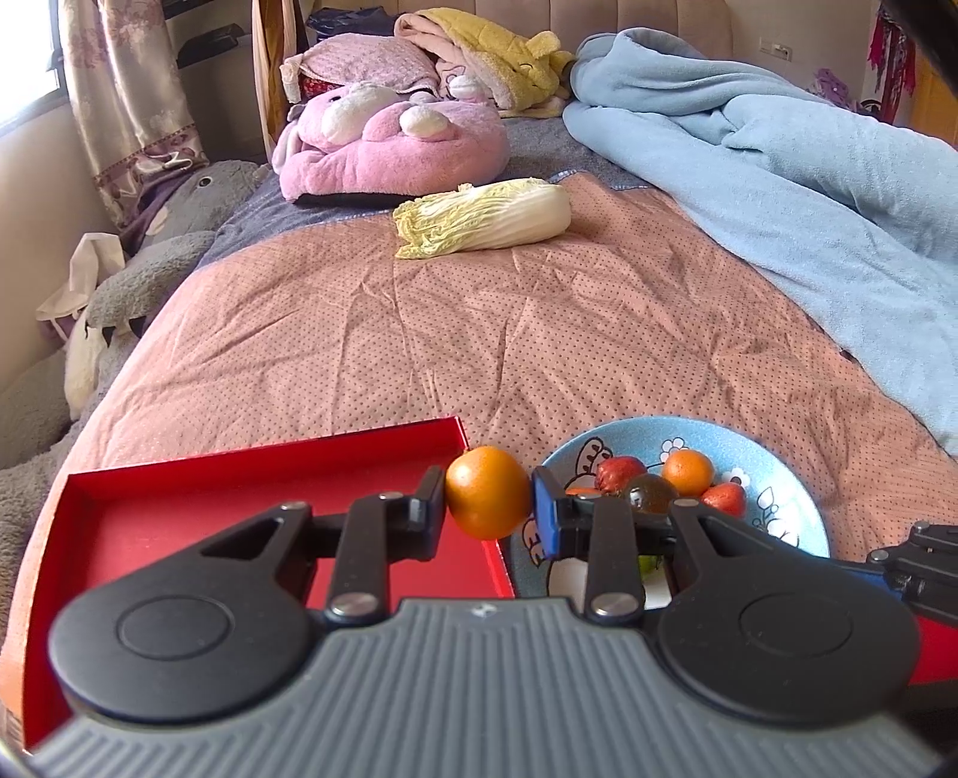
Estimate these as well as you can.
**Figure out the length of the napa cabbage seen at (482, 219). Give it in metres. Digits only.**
0.209

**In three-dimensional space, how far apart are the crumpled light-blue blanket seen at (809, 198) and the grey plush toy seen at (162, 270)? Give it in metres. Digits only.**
1.097

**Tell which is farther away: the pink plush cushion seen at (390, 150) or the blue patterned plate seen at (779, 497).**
pink plush cushion

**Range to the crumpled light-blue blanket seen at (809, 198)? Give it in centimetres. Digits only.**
39.8

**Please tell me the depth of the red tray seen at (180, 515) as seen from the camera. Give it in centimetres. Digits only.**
25.6

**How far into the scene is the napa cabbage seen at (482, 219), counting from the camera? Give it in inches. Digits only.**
19.2

